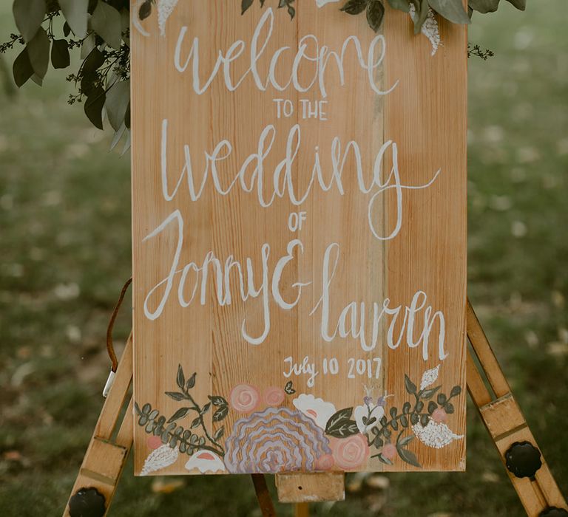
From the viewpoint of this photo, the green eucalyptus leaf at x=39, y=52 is 4.6 feet away.
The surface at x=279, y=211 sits 4.5 feet from the camera.
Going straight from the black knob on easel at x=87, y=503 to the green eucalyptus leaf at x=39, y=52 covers 1.9 feet.
